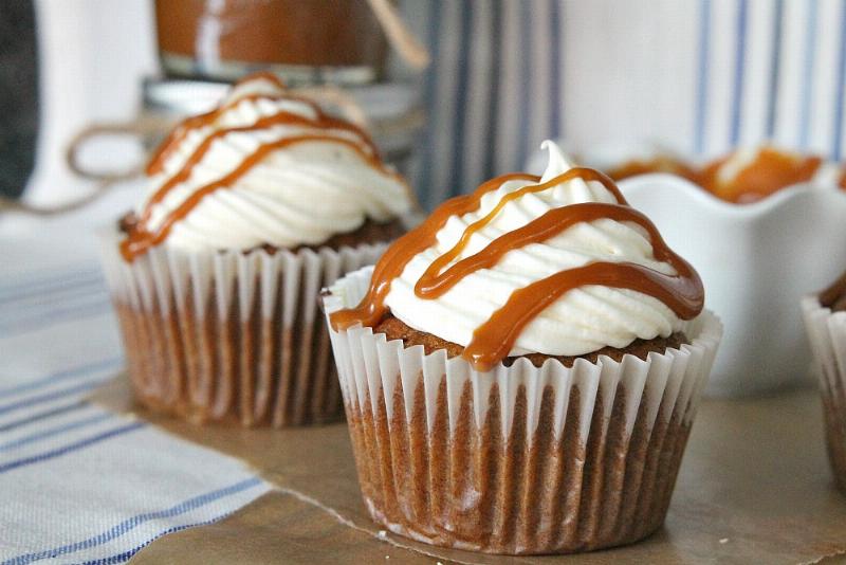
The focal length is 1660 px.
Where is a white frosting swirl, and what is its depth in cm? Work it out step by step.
Pixel: (539, 262)
Endpoints: (393, 279), (675, 273)
Size in pixels = √((675 - 393)² + (279 - 273)²) = 282 px
Physical size ≈ 4.9 cm
Depth = focal length · physical size / size in pixels = 1660 · 4.9 / 282 = 28.8 cm
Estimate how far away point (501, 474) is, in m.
0.29
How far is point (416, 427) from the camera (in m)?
0.30
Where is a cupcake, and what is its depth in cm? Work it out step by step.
Pixel: (525, 367)
Endpoints: (426, 542), (620, 196)
Size in pixels = √((620 - 426)² + (542 - 196)²) = 397 px
Physical size ≈ 7.0 cm
Depth = focal length · physical size / size in pixels = 1660 · 7.0 / 397 = 29.3 cm
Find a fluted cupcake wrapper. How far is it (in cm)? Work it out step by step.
Pixel: (517, 439)
Endpoints: (349, 423), (682, 449)
Size in pixels = √((682 - 349)² + (449 - 423)²) = 334 px
Physical size ≈ 6.0 cm
Depth = focal length · physical size / size in pixels = 1660 · 6.0 / 334 = 29.8 cm
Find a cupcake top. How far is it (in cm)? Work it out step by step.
Pixel: (534, 269)
Endpoints: (334, 313), (690, 266)
Size in pixels = √((690 - 334)² + (313 - 266)²) = 359 px
Physical size ≈ 6.3 cm
Depth = focal length · physical size / size in pixels = 1660 · 6.3 / 359 = 29.1 cm
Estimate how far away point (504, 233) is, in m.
0.29
